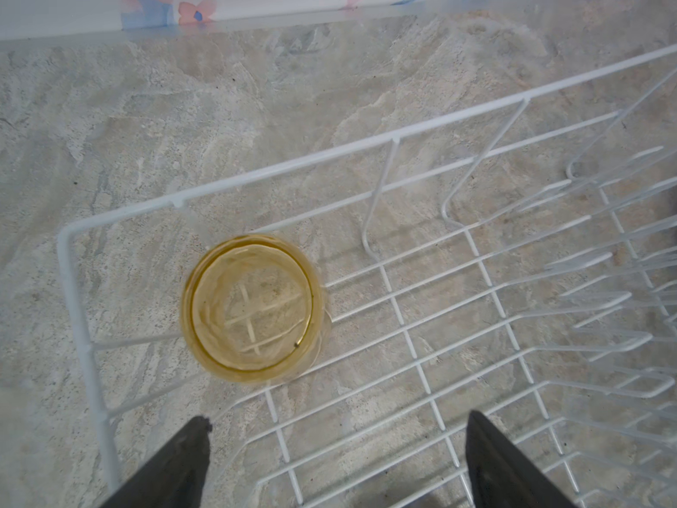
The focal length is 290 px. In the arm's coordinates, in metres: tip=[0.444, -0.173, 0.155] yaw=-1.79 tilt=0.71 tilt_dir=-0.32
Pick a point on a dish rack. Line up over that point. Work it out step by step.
Dish rack: pixel (566, 329)
Spot straight below the gripper: (313, 378)
Error right in the image ≈ 0.229 m
Error up in the image ≈ 0.035 m
Image right, in the arm's axes = (cos(yaw), sin(yaw)) = (cos(-1.79), sin(-1.79)) = (-0.217, -0.976)
Image up, in the arm's axes = (-sin(yaw), cos(yaw)) = (0.976, -0.217)
Move = error right * image right + error up * image up = 0.229 * (-0.217, -0.976) + 0.035 * (0.976, -0.217) = (-0.016, -0.231) m
Target = tip + move = (0.444, -0.173) + (-0.016, -0.231) = (0.428, -0.404) m
Length of the move = sqrt((-0.016)^2 + (-0.231)^2) = 0.232 m
Lined up already (within 0.02 m)? 0.232 >= 0.02, so no
